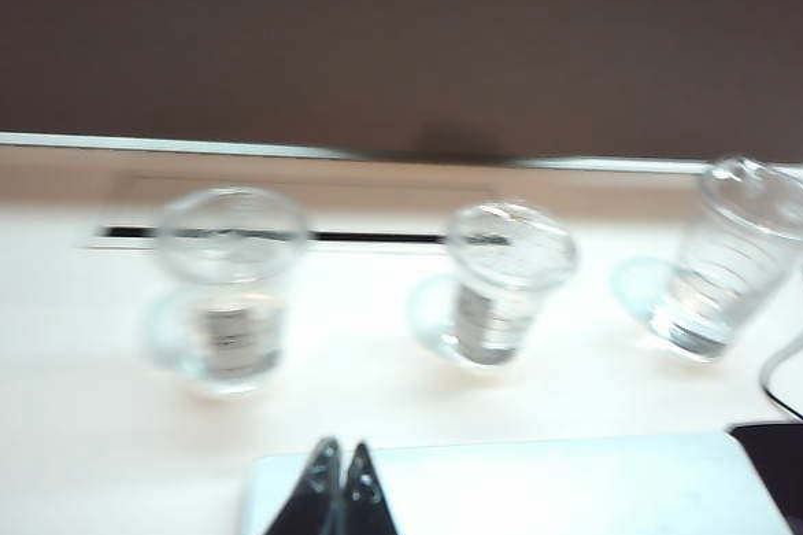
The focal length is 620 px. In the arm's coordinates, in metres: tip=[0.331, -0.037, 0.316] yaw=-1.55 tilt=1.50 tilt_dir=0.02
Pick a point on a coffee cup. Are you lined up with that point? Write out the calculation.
Coffee cup: pixel (504, 284)
Where the gripper would land if lowered vertically: below the image
Offset right in the image ≈ 0.086 m
Offset up in the image ≈ 0.261 m
Image right, in the arm's axes = (cos(yaw), sin(yaw)) = (cos(-1.55), sin(-1.55)) = (0.021, -1.000)
Image up, in the arm's axes = (-sin(yaw), cos(yaw)) = (1.000, 0.021)
Move = offset right * image right + offset up * image up = 0.086 * (0.021, -1.000) + 0.261 * (1.000, 0.021) = (0.263, -0.081) m
Goal = tip + move = (0.331, -0.037) + (0.263, -0.081) = (0.594, -0.118) m
Distance to move = sqrt(0.263^2 + (-0.081)^2) = 0.275 m
Lined up (within 0.02 m)? 0.275 >= 0.02, so no
